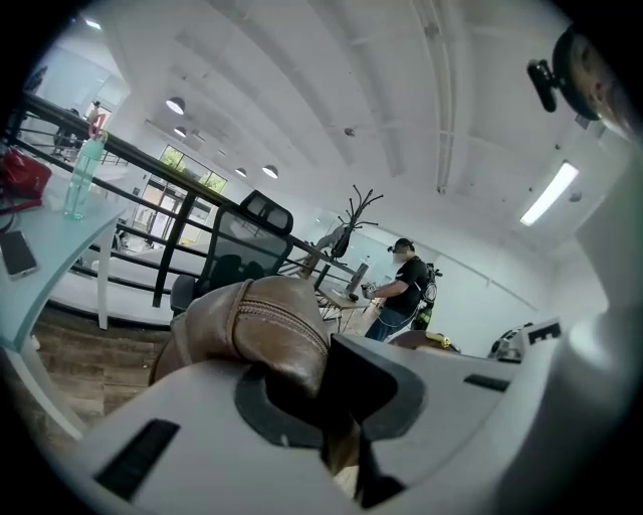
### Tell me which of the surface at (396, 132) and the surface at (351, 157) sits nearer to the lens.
The surface at (396, 132)

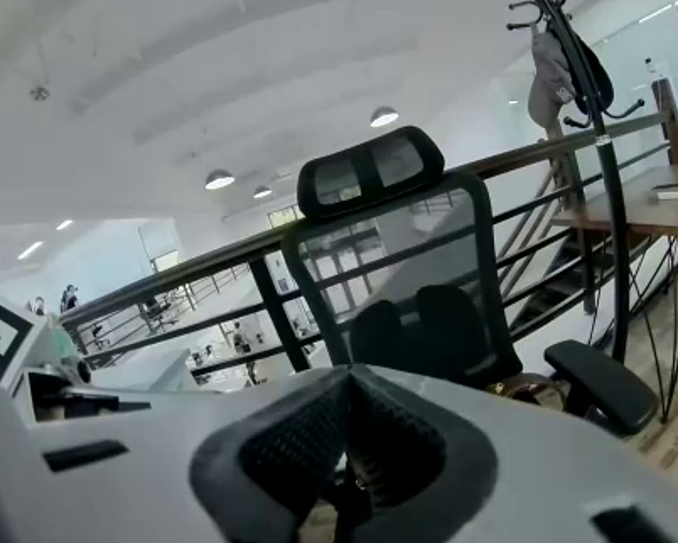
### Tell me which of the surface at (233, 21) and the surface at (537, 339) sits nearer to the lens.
The surface at (537, 339)

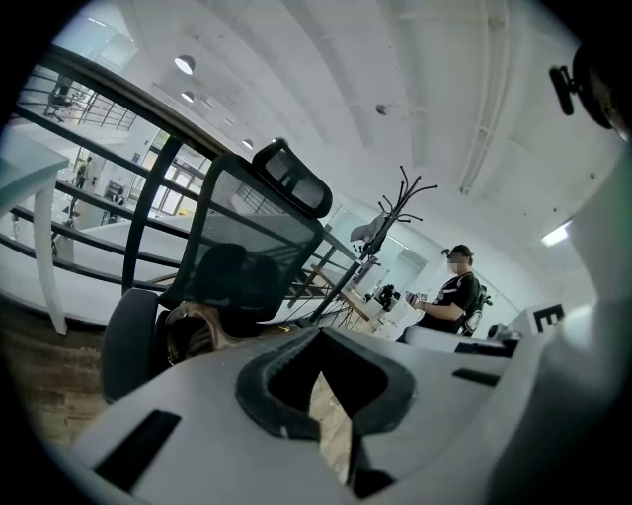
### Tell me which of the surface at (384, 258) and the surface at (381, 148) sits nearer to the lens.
The surface at (381, 148)

